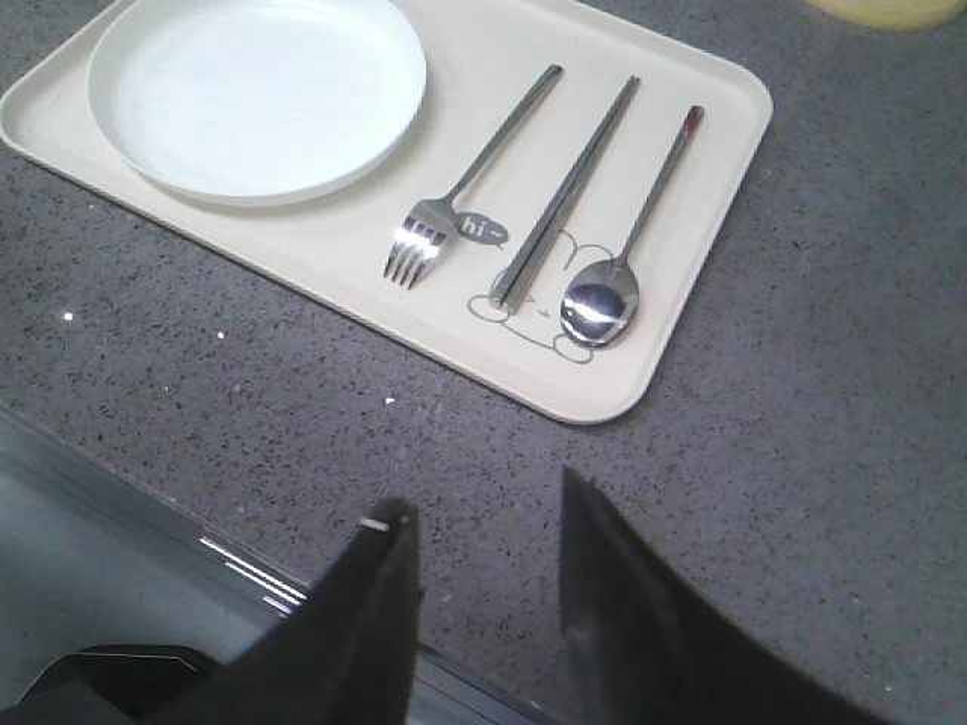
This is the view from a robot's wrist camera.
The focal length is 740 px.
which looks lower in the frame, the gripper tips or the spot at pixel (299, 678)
In the frame, the spot at pixel (299, 678) appears lower than the gripper tips.

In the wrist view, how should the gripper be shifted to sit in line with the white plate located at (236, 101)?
14.2 cm left and 5.1 cm up, roughly.

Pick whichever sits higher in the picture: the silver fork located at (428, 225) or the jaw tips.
The silver fork located at (428, 225) is higher in the picture.

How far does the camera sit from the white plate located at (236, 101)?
42.3 cm.

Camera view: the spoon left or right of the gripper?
My answer: right.

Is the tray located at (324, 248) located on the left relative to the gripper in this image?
yes

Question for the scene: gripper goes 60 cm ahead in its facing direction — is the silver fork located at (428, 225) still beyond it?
no

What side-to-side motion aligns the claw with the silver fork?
Estimate: 3.1 cm left.

